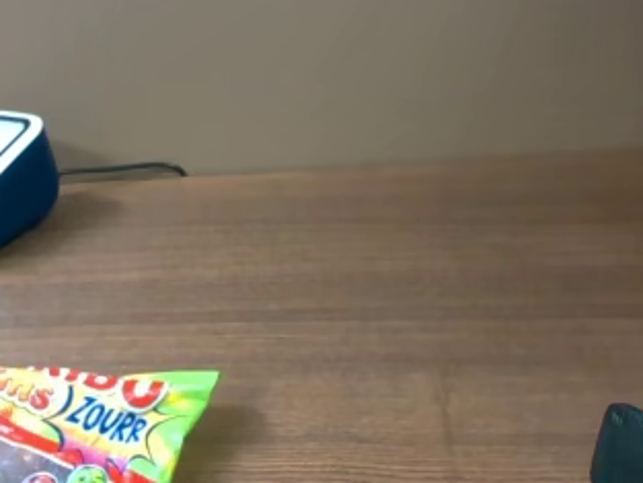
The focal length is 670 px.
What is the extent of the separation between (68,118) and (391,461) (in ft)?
1.45

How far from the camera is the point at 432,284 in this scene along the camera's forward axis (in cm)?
45.5

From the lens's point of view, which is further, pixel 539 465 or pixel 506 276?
pixel 506 276

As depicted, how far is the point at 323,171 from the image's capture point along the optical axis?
624mm

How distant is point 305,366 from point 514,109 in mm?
340

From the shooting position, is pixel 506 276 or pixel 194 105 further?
pixel 194 105

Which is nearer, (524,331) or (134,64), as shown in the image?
(524,331)

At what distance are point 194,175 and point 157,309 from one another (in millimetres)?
217

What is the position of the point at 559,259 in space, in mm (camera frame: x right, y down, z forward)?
(162, 12, 472)

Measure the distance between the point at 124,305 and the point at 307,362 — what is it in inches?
5.59

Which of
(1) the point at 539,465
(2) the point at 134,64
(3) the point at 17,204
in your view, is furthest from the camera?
(2) the point at 134,64

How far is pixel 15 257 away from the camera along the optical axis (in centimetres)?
51.4

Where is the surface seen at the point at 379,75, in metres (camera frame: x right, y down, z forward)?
(0.050, -0.148, 0.586)

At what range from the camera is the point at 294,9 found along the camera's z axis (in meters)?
0.55

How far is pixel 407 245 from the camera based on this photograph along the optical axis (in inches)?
19.73

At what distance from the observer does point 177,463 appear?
332 mm

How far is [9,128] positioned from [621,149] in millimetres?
542

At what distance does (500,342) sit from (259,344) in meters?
0.14

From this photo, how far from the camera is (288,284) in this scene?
0.46 m

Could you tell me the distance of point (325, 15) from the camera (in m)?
0.56

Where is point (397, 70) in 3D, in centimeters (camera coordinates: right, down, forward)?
(6.6, -15.1, 58.4)

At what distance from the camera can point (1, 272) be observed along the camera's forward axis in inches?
19.55

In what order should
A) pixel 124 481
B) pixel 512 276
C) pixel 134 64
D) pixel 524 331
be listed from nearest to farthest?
pixel 124 481 < pixel 524 331 < pixel 512 276 < pixel 134 64
